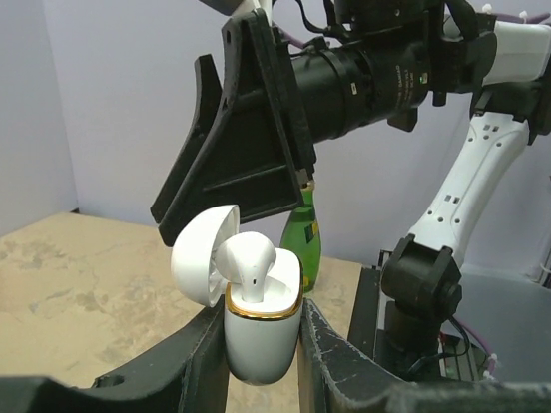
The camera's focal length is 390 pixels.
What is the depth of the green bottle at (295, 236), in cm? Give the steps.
Physical size: about 6.0 cm
Edges: (281, 236), (319, 236)
Size in the image = 319 - 281 = 38 px
Distance = focal length * physical size / size in the image = 390 * 6.0 / 38 = 61.6 cm
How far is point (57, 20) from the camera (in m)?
0.785
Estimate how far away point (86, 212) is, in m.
0.961
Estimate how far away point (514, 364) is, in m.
0.503
